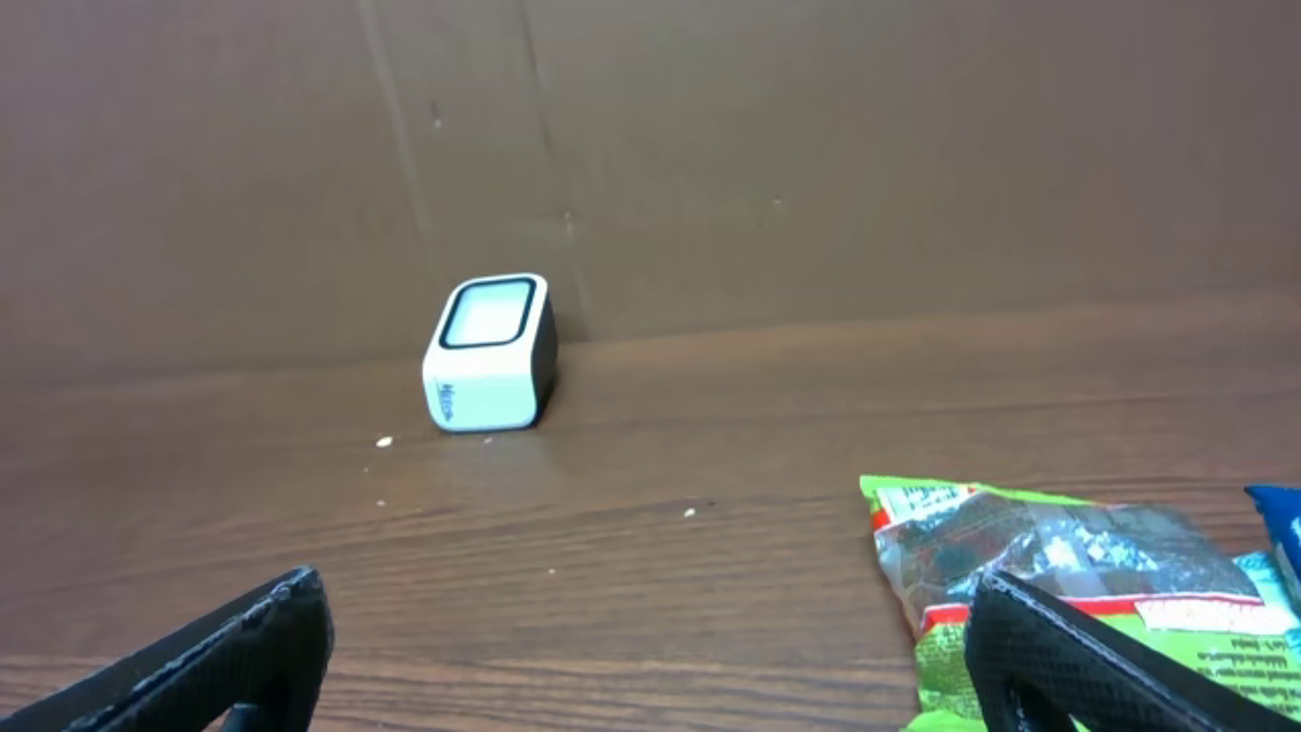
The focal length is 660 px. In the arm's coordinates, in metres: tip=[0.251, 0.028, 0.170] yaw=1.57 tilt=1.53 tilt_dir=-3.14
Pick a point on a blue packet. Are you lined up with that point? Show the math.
Blue packet: pixel (1275, 499)
Going straight down, the gripper lands: below the image
Gap right in the image: about 0.242 m
Gap up in the image: about 0.147 m
Image right, in the arm's axes = (cos(yaw), sin(yaw)) = (cos(1.57), sin(1.57)) = (0.001, 1.000)
Image up, in the arm's axes = (-sin(yaw), cos(yaw)) = (-1.000, 0.001)
Move = gap right * image right + gap up * image up = 0.242 * (0.001, 1.000) + 0.147 * (-1.000, 0.001) = (-0.147, 0.242) m
Goal = tip + move = (0.251, 0.028) + (-0.147, 0.242) = (0.104, 0.270) m
Distance to move = sqrt((-0.147)^2 + 0.242^2) = 0.283 m
Lined up (within 0.02 m)? 0.283 >= 0.02, so no
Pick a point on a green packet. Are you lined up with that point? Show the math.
Green packet: pixel (1123, 560)
Going straight down, the gripper lands: below the image
Gap right in the image: about 0.167 m
Gap up in the image: about 0.123 m
Image right, in the arm's axes = (cos(yaw), sin(yaw)) = (cos(1.57), sin(1.57)) = (0.001, 1.000)
Image up, in the arm's axes = (-sin(yaw), cos(yaw)) = (-1.000, 0.001)
Move = gap right * image right + gap up * image up = 0.167 * (0.001, 1.000) + 0.123 * (-1.000, 0.001) = (-0.123, 0.167) m
Goal = tip + move = (0.251, 0.028) + (-0.123, 0.167) = (0.128, 0.195) m
Distance to move = sqrt((-0.123)^2 + 0.167^2) = 0.207 m
Lined up (within 0.02 m)? 0.207 >= 0.02, so no
